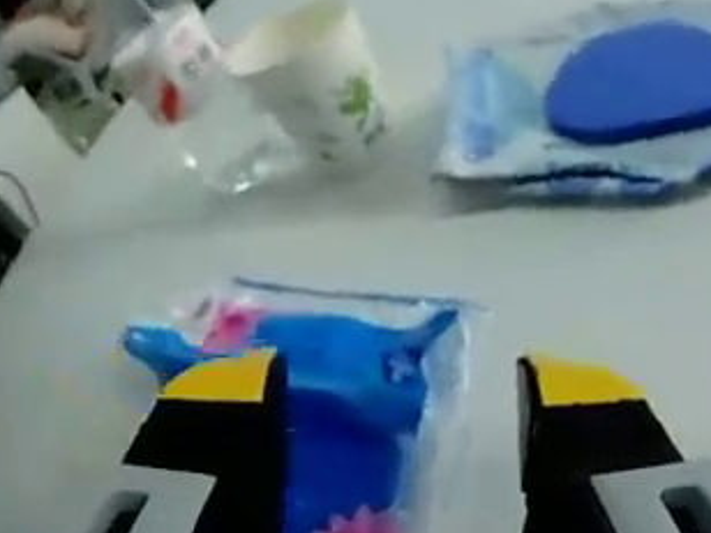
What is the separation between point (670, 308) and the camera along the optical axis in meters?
0.14

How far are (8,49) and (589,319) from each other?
2.55 m

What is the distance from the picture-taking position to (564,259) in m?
0.17

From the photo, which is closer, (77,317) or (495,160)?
(495,160)

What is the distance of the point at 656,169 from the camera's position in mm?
165

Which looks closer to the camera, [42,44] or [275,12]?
[275,12]

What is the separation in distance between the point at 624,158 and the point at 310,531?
18.5 cm

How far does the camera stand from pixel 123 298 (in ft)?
0.96

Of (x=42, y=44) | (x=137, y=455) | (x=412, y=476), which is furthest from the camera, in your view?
(x=42, y=44)

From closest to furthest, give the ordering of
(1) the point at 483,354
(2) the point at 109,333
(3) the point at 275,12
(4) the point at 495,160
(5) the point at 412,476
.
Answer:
1. (5) the point at 412,476
2. (1) the point at 483,354
3. (4) the point at 495,160
4. (2) the point at 109,333
5. (3) the point at 275,12

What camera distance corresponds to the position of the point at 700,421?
0.383ft

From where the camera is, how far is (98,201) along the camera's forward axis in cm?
40.5

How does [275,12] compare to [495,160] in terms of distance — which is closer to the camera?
[495,160]

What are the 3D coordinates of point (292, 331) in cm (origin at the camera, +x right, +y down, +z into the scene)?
(-2.6, 2.8, 20.4)

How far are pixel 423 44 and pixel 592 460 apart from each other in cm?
30.6

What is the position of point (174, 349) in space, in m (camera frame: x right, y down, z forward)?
(-0.070, 0.035, 0.182)

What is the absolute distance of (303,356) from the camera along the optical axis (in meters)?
0.19

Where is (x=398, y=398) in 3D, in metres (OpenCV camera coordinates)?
(0.012, 0.039, 0.141)

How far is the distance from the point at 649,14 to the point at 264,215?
0.24 metres

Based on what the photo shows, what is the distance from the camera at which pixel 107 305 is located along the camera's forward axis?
11.67 inches

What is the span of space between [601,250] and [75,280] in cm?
35.4

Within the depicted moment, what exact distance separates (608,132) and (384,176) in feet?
0.38

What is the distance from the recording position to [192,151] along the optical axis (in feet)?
0.90
